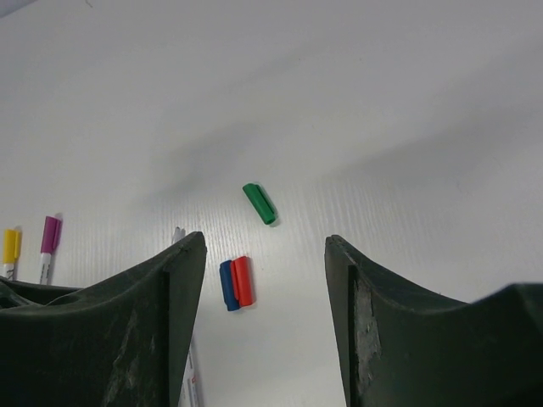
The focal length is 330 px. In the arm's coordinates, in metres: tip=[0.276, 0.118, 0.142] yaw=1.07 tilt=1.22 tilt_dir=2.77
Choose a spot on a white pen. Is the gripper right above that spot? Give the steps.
White pen: pixel (189, 393)
Going straight down, the gripper lands at: (328, 271)
Offset right in the image ≈ -0.114 m
Offset up in the image ≈ -0.096 m
Image right, in the arm's axes = (cos(yaw), sin(yaw)) = (cos(1.07), sin(1.07)) = (0.480, 0.877)
Image up, in the arm's axes = (-sin(yaw), cos(yaw)) = (-0.877, 0.480)
Move = offset right * image right + offset up * image up = -0.114 * (0.480, 0.877) + (-0.096) * (-0.877, 0.480) = (0.029, -0.146) m
Goal = tip + move = (0.276, 0.118) + (0.029, -0.146) = (0.305, -0.028) m
Length of the move = sqrt(0.029^2 + (-0.146)^2) = 0.149 m
Lined up (within 0.02 m)? 0.149 >= 0.02, so no
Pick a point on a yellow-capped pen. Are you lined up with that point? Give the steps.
Yellow-capped pen: pixel (12, 236)
Going straight down, the gripper lands at: (328, 271)
Offset right in the image ≈ -0.360 m
Offset up in the image ≈ 0.046 m
Image right, in the arm's axes = (cos(yaw), sin(yaw)) = (cos(1.07), sin(1.07)) = (0.480, 0.877)
Image up, in the arm's axes = (-sin(yaw), cos(yaw)) = (-0.877, 0.480)
Move = offset right * image right + offset up * image up = -0.360 * (0.480, 0.877) + 0.046 * (-0.877, 0.480) = (-0.213, -0.294) m
Goal = tip + move = (0.276, 0.118) + (-0.213, -0.294) = (0.063, -0.176) m
Length of the move = sqrt((-0.213)^2 + (-0.294)^2) = 0.363 m
Lined up (within 0.02 m)? 0.363 >= 0.02, so no
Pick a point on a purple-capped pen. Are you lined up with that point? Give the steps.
Purple-capped pen: pixel (52, 229)
Going straight down, the gripper lands at: (328, 271)
Offset right in the image ≈ -0.300 m
Offset up in the image ≈ 0.051 m
Image right, in the arm's axes = (cos(yaw), sin(yaw)) = (cos(1.07), sin(1.07)) = (0.480, 0.877)
Image up, in the arm's axes = (-sin(yaw), cos(yaw)) = (-0.877, 0.480)
Move = offset right * image right + offset up * image up = -0.300 * (0.480, 0.877) + 0.051 * (-0.877, 0.480) = (-0.189, -0.239) m
Goal = tip + move = (0.276, 0.118) + (-0.189, -0.239) = (0.087, -0.121) m
Length of the move = sqrt((-0.189)^2 + (-0.239)^2) = 0.305 m
Lined up (within 0.02 m)? 0.305 >= 0.02, so no
